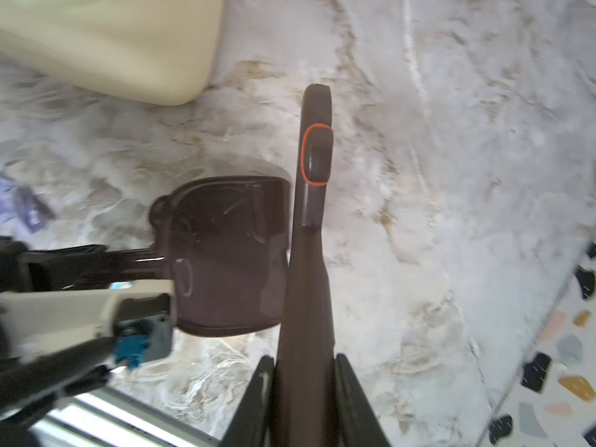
Tell me how far into the scene the surface at (88, 145) sits, measured from the camera. (in centimeters) No need to be exact.
Answer: 29 centimetres
Length of the straight line joining the surface at (88, 145) and the surface at (535, 354)? (in centimeters) No need to be exact.
Answer: 68 centimetres
How far is the surface at (570, 224) from me, looking through this camera? (in centimeters) No need to be exact.
Answer: 36 centimetres
Find the distance between the surface at (535, 354) and the camera. (in centimeters) No need to be exact.
Answer: 42 centimetres
Would you say the surface at (336, 224) lies more than 10 centimetres from where the camera is? Answer yes or no.
Answer: yes
